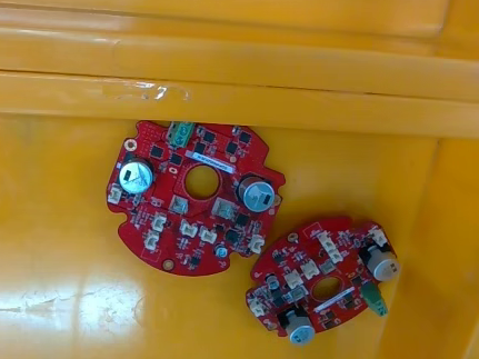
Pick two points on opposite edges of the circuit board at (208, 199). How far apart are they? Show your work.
True span ~ 9.3 cm
Edges: (106, 194), (278, 204)
Span in pixels = sqrt((278 - 106)**2 + (204 - 194)**2) = 172 px
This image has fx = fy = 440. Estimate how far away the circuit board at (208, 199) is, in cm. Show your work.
Distance from the camera = focal length * true span / span in pixels = 440 * 9.3 / 172 = 23.8 cm
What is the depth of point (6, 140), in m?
0.222
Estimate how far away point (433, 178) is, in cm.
24.4
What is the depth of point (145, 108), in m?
0.161
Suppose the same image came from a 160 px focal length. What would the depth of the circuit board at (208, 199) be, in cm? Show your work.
Distance from the camera = focal length * true span / span in pixels = 160 * 9.3 / 172 = 8.7 cm
